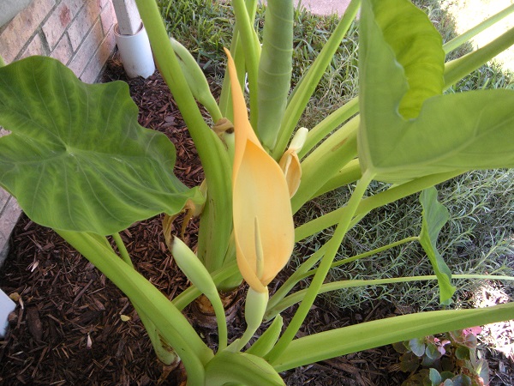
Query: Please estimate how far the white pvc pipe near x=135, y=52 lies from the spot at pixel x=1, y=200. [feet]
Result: 1.7 feet
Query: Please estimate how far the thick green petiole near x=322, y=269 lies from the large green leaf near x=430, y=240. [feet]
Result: 0.8 feet
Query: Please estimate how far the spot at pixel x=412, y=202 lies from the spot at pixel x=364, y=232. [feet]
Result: 0.4 feet
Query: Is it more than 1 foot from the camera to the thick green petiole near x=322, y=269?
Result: Yes
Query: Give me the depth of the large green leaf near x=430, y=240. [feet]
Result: 3.2 feet
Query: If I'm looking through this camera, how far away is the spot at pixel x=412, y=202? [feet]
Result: 4.7 feet
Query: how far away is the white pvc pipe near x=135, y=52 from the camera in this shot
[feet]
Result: 5.3 feet
